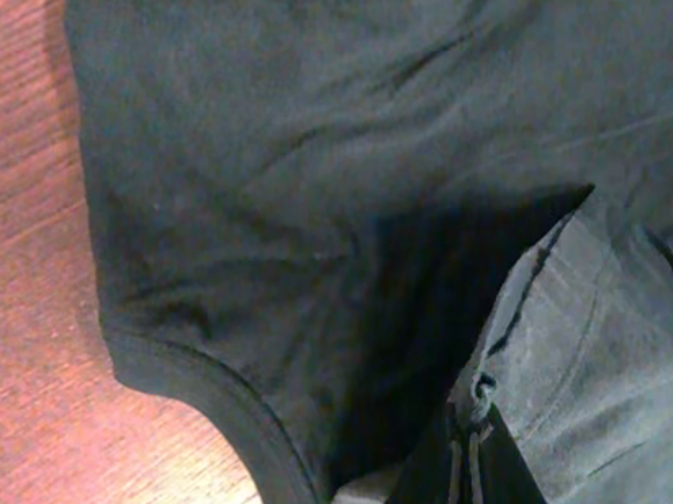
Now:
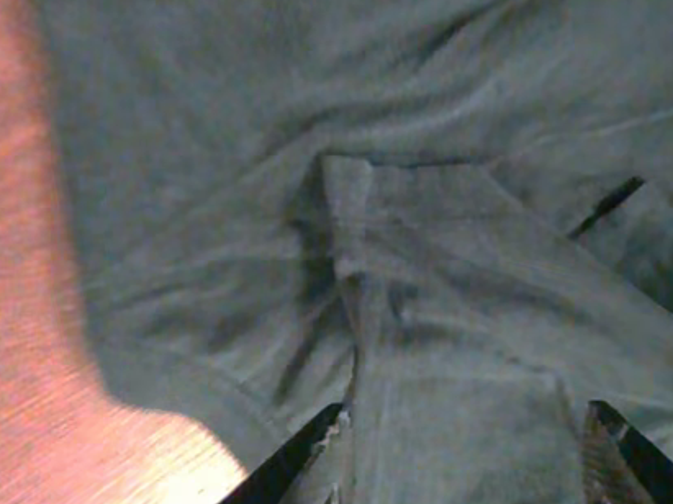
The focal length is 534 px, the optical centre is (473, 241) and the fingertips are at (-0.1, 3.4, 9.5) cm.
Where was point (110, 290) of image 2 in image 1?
[122, 286]
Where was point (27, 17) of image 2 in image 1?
[59, 51]
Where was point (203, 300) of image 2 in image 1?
[204, 295]
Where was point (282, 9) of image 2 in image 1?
[277, 44]
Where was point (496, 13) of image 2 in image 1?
[461, 48]
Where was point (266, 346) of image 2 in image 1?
[260, 338]
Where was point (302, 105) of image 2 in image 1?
[294, 125]
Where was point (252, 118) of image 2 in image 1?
[251, 136]
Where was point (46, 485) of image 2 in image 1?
[60, 465]
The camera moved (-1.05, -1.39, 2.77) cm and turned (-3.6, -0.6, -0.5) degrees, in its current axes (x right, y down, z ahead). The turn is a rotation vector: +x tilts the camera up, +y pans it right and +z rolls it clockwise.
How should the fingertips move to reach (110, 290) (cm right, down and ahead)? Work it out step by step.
Same point in image 1: (122, 286)
Lens distortion: small
With the camera's turn undone = (122, 286) rotated by (3.6, 0.6, 0.5) degrees = (131, 249)
Disparity in y = 249 − 290 = -41 px
Pixels from centre = 249 − 241 = 8 px
Depth = (focal length × move down − pixels from centre × move ahead) ÷ disparity = (534 × (-1.39) − 8 × 2.77) ÷ (-41) = (-742.26 − 22.16) ÷ (-41) = -764.42 ÷ (-41) = 18.6 cm
Right of the camera ≈ -12.8 cm
Down from the camera ≈ 1.7 cm
Offset = (right, down, depth) − fingertips = (-12.8, 1.7, 18.6) − (-0.1, 3.4, 9.5) = (-12.7, -1.7, 9.1) cm
Is that point where the fingertips would close? no
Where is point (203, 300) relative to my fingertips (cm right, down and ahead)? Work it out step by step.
Same point in image 1: (204, 295)
Lens distortion: small
With the camera's turn undone = (204, 295) rotated by (3.6, 0.6, 0.5) degrees = (212, 259)
Disparity in y = 259 − 300 = -41 px
Pixels from centre = 259 − 241 = 18 px
Depth = (focal length × move down − pixels from centre × move ahead) ÷ disparity = (534 × (-1.39) − 18 × 2.77) ÷ (-41) = (-742.26 − 49.86) ÷ (-41) = -792.12 ÷ (-41) = 19.3 cm
Right of the camera = (x − centre x) × depth ÷ focal length = (203 − 473) × 19.3 ÷ 534 = -9.8 cm
Down from the camera = (y − centre y) × depth ÷ focal length = (300 − 241) × 19.3 ÷ 534 = 2.1 cm
Offset = (right, down, depth) − fingertips = (-9.8, 2.1, 19.3) − (-0.1, 3.4, 9.5) = (-9.7, -1.3, 9.8) cm
Is that point where the fingertips would close? no
